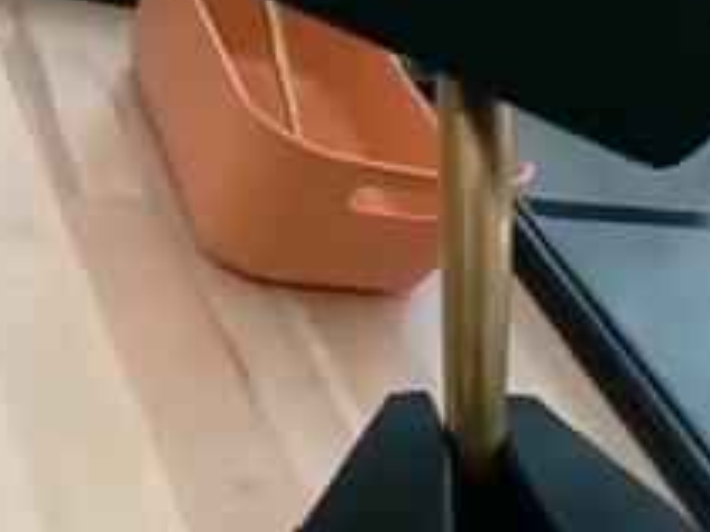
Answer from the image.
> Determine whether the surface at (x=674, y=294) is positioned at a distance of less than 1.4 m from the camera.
no
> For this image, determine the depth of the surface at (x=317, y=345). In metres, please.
0.457 m
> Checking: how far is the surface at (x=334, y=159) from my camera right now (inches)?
16.4 in
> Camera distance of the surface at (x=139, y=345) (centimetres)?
40.7 cm
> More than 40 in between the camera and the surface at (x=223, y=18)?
no
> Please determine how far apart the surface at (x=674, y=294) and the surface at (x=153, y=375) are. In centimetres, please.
241.2 cm
